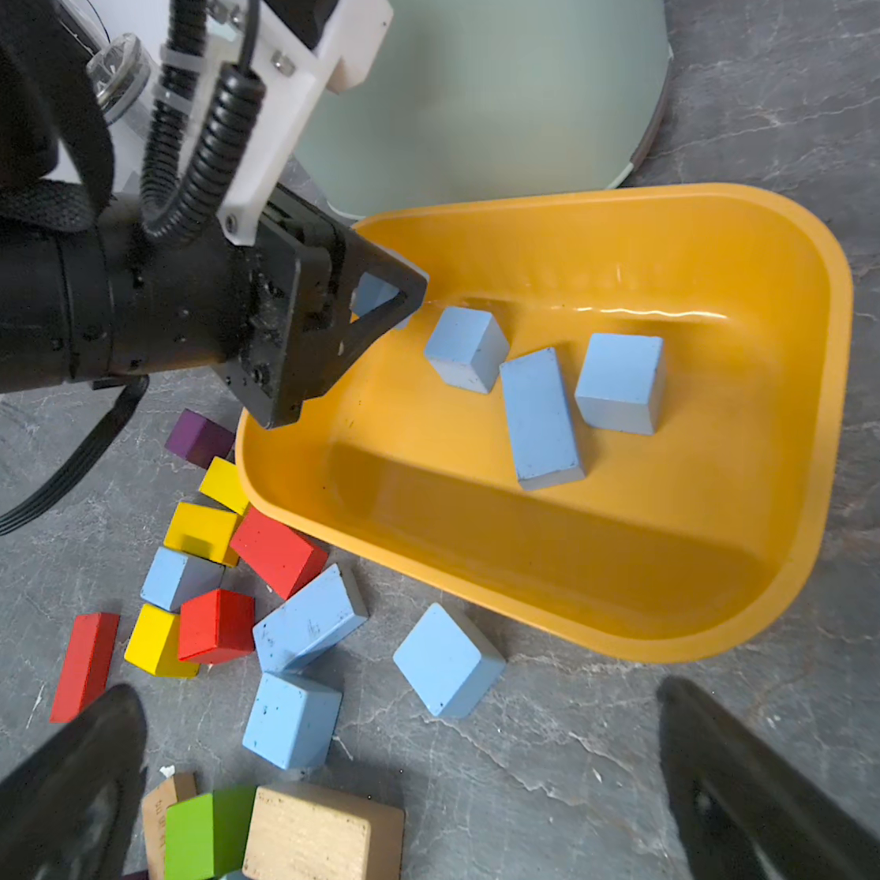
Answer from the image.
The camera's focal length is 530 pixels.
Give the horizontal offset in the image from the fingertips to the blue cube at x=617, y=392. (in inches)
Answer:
Right 3.5 in.
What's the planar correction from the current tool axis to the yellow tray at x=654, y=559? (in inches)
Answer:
Right 4.0 in, then down 2.4 in.
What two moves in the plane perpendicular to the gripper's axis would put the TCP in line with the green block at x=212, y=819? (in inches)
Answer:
Left 3.3 in, then down 6.8 in.
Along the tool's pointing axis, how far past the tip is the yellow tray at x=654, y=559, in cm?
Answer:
10.4 cm.
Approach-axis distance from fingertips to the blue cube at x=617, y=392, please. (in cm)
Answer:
13.7 cm.
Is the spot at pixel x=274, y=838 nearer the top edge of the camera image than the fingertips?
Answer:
No.
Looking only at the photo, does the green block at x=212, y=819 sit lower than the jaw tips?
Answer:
Yes.
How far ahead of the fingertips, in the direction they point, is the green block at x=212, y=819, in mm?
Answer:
71 mm.
